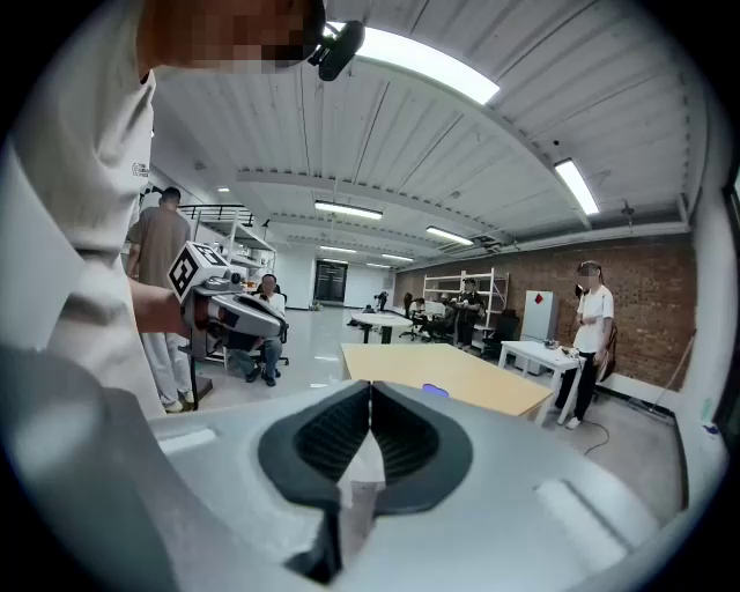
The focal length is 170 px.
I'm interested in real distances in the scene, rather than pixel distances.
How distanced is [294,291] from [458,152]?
5484 millimetres

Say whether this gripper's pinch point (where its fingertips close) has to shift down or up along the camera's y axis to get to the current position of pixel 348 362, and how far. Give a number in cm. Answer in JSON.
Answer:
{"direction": "down", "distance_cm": 35.6}

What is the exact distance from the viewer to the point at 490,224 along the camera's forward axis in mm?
3277

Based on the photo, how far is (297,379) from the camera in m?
1.990

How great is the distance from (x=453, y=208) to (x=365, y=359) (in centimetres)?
329.0

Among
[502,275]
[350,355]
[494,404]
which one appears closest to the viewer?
[494,404]

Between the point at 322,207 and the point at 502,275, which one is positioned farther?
the point at 502,275

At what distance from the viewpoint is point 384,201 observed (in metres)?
2.765

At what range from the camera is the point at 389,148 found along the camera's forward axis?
1782 millimetres

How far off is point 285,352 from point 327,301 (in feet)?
10.403

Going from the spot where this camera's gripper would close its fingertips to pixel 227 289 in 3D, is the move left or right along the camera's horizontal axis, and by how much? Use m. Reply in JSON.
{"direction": "left", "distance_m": 0.220}

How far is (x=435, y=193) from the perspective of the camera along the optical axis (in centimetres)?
265.1

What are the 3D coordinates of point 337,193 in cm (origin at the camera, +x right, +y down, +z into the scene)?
(-57.5, -165.7, 259.2)

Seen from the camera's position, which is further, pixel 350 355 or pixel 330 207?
pixel 330 207

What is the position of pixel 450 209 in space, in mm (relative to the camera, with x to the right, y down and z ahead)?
(1547, -1679, 3078)

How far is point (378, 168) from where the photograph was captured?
2206mm

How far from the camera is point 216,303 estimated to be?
7.50 inches

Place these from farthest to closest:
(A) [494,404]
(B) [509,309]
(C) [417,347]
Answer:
(B) [509,309] > (C) [417,347] > (A) [494,404]

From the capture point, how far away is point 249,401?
135.8cm

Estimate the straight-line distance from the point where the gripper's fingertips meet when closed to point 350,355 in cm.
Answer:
107.4

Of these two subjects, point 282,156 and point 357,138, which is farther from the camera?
point 282,156

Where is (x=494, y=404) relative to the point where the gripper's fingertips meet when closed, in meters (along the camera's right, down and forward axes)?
(0.550, 0.435, 0.498)

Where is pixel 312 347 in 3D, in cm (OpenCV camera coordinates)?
(-115.8, 103.2, 321.9)

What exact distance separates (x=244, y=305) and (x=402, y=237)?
5.057 metres

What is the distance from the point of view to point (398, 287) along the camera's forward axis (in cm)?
625.8

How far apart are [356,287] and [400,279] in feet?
5.362

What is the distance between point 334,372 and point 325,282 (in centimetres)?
394.4
